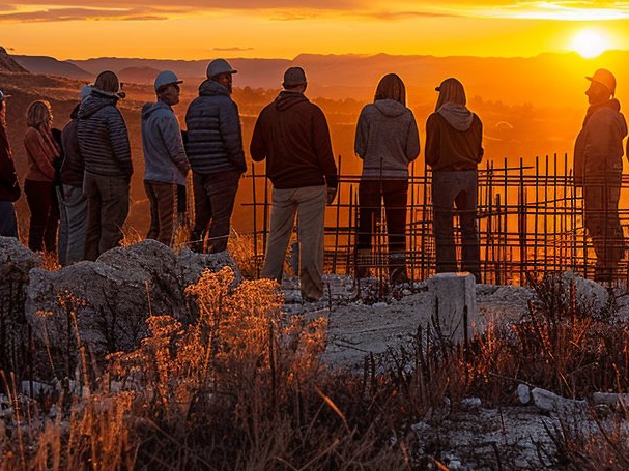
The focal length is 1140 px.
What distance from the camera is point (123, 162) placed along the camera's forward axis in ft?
36.4

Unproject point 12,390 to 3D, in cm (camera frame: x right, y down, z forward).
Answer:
(-111, 57, 434)

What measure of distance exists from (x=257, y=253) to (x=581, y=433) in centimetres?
725

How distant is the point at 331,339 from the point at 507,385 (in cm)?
239

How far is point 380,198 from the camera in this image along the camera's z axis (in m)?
10.9

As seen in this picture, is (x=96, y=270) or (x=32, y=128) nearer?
(x=96, y=270)

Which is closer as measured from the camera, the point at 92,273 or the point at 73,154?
the point at 92,273

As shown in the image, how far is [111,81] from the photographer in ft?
35.9

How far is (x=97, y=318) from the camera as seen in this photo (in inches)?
330

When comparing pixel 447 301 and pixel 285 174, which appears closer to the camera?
pixel 447 301

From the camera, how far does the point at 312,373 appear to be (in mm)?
5256

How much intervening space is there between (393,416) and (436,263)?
622 centimetres

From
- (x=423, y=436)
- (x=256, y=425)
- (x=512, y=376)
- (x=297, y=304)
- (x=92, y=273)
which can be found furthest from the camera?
(x=297, y=304)

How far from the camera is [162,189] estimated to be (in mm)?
11324

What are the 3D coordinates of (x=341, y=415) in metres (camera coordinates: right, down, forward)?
(0.10, 0.66, 4.27)

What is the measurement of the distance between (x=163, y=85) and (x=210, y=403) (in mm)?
6369

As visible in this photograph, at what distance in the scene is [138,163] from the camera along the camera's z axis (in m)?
55.4

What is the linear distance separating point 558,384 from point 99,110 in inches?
235

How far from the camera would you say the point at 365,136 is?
10.5m

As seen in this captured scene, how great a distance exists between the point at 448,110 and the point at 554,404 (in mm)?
5009

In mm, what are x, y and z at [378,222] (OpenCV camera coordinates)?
(625, -132, 11030)

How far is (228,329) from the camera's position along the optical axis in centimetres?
543

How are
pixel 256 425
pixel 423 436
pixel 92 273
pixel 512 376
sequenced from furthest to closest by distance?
pixel 92 273 > pixel 512 376 > pixel 423 436 > pixel 256 425
